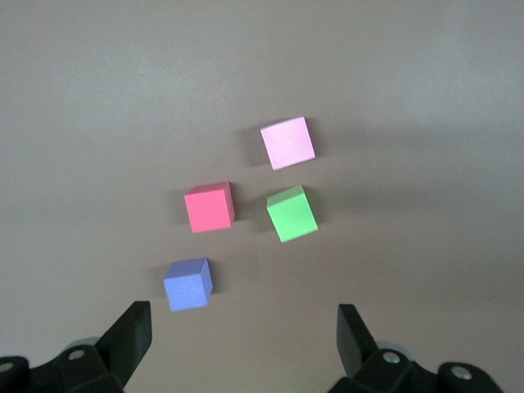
Q1. Determine which of the purple block near (188, 284) and the green block near (288, 206) is closer to the gripper's fingertips and name it.
A1. green block

Q2. To reach the purple block near (188, 284), which way would the pink block near (286, 138) need to slide across the image, right or left?
A2. left

Q3. Judging by the image, which way, down or up, should the green block near (288, 206) go to reach the pink block near (286, 138)?
A3. up

Q4. Would the gripper's fingertips pass the pink block near (286, 138) on a forward move of 60 cm?
A4. yes

